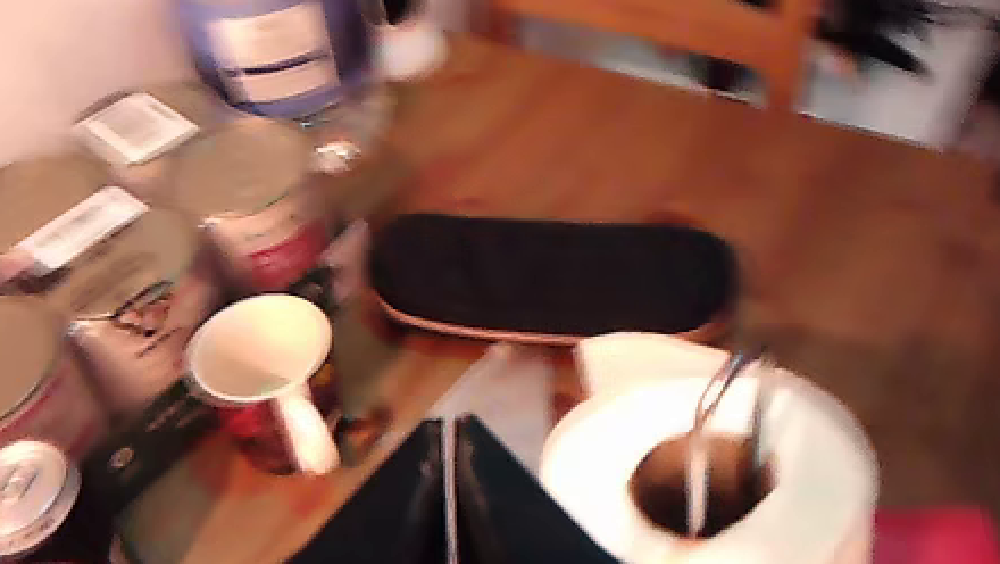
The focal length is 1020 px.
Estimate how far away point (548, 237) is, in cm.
68.4
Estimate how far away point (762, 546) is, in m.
0.30
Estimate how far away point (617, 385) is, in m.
0.36
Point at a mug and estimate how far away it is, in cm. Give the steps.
Pixel: (257, 360)
Edges: (253, 295), (273, 472)
Size in pixels = √((273 − 253)² + (472 − 295)²) = 178 px
True size ≈ 10.6 cm
Distance = focal length × true size / size in pixels = 1020 × 10.6 / 178 = 60.7 cm
